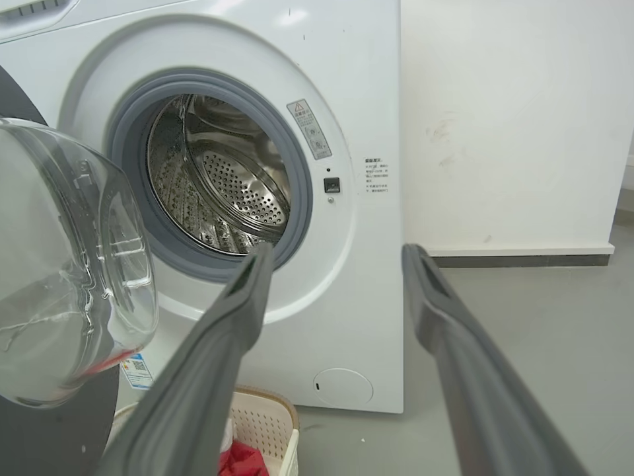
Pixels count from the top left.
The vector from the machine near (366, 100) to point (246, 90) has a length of 0.16m.
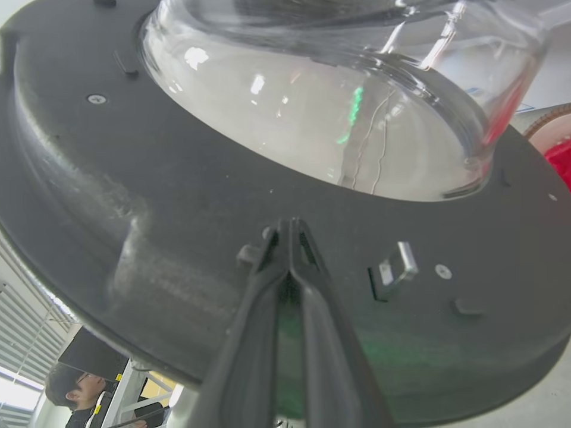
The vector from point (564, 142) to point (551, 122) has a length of 0.03m.
